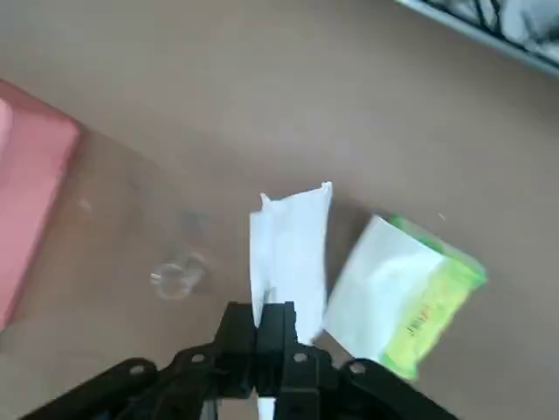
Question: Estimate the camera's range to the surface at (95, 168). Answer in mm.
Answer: ~401 mm.

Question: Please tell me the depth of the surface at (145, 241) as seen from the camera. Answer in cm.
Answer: ~40.5 cm.

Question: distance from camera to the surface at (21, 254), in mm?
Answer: ~405 mm.

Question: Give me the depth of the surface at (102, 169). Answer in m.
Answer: ~0.400 m.

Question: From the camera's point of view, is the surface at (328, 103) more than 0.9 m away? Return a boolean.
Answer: False

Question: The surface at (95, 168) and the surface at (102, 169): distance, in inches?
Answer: ~0.4 in.

